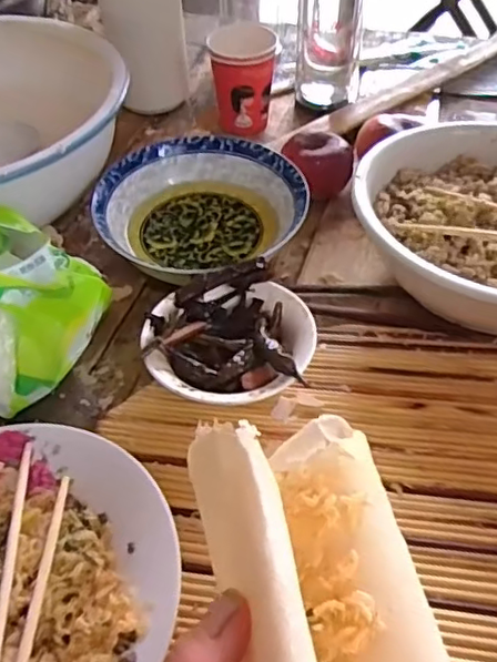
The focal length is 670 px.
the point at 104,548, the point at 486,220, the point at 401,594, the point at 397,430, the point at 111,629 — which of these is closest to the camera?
the point at 401,594

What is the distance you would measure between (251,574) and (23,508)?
191 millimetres

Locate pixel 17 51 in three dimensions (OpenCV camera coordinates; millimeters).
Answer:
(-233, -282, 647)

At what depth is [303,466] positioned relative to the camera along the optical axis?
310 millimetres

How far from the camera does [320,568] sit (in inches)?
11.14

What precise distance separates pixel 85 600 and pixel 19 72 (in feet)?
1.708

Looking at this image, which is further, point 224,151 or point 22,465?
point 224,151

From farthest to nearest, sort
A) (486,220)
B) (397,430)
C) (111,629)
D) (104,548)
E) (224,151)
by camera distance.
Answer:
(224,151) → (486,220) → (397,430) → (104,548) → (111,629)

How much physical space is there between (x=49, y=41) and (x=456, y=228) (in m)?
0.435

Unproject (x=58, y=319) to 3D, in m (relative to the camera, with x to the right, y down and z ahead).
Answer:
(-0.128, -0.008, 0.445)

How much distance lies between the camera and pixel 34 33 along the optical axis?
2.093 feet

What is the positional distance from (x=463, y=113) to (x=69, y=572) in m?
0.601

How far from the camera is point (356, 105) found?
2.338 feet

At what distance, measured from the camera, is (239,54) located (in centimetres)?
64.2

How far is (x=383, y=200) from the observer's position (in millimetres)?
527

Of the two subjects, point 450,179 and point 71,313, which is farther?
point 450,179

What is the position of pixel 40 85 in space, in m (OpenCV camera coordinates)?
(-0.208, -0.245, 0.645)

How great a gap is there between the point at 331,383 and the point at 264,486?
0.223m

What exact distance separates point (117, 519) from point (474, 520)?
200mm

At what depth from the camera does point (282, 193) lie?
0.578 metres

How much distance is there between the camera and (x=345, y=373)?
0.470m

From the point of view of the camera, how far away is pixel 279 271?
56.6 cm

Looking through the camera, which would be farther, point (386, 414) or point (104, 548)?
point (386, 414)
